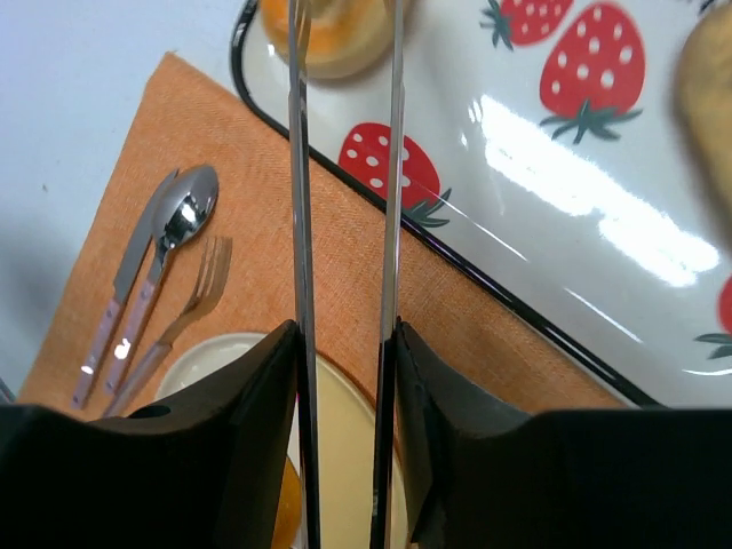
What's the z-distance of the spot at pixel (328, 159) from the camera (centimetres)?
26.4 centimetres
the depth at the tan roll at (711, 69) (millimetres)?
173 millimetres
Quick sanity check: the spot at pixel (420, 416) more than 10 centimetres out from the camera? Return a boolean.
false
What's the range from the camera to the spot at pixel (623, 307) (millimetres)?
218 millimetres
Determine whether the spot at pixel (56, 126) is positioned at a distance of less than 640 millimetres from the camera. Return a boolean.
true
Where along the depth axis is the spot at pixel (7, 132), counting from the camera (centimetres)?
40.7 centimetres
